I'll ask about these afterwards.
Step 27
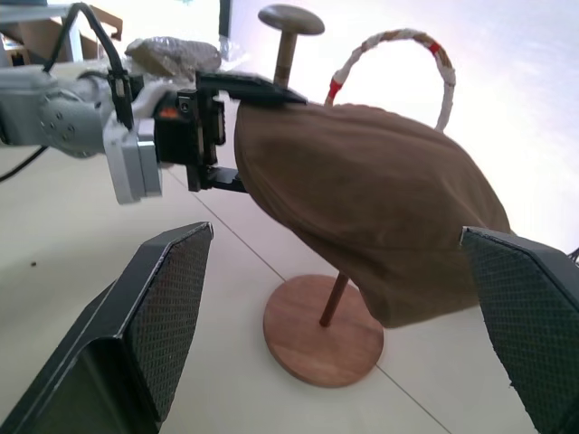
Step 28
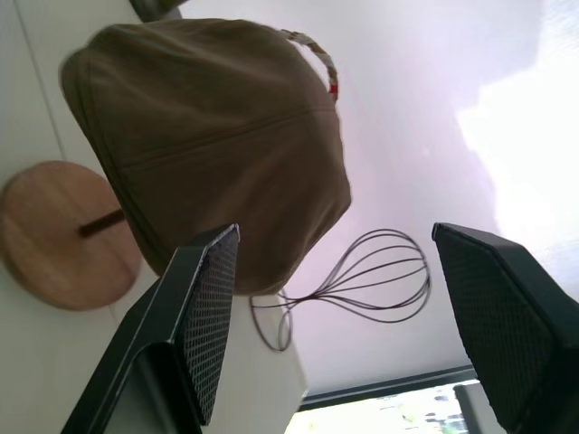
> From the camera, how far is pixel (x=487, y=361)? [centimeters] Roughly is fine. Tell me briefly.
The z-distance from the camera to pixel (x=487, y=361) is 8 cm.
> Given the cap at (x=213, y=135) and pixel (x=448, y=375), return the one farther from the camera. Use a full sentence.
Between the cap at (x=213, y=135) and pixel (x=448, y=375), the one lying at greater depth is pixel (x=448, y=375).
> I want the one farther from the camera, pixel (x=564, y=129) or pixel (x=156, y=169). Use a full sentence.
Between pixel (x=564, y=129) and pixel (x=156, y=169), the one lying at greater depth is pixel (x=564, y=129).
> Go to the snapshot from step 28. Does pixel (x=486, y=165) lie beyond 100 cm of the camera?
no
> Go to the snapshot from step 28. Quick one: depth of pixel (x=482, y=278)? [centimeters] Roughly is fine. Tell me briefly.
Pixel (x=482, y=278) is at a depth of 8 cm.
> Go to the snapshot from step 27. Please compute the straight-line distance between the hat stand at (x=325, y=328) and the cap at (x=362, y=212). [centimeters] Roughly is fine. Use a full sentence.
The 3D distance between the hat stand at (x=325, y=328) and the cap at (x=362, y=212) comes to 24 cm.
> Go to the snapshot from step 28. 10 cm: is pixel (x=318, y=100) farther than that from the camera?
yes
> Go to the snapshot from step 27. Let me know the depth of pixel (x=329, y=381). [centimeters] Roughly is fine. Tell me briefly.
The photo places pixel (x=329, y=381) at a depth of 36 cm.
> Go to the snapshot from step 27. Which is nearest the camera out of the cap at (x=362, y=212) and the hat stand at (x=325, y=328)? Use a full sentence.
Of the cap at (x=362, y=212) and the hat stand at (x=325, y=328), the one in front from the camera's view is the cap.
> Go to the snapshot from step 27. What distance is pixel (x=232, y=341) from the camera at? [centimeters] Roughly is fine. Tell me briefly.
The z-distance from the camera to pixel (x=232, y=341) is 38 cm.
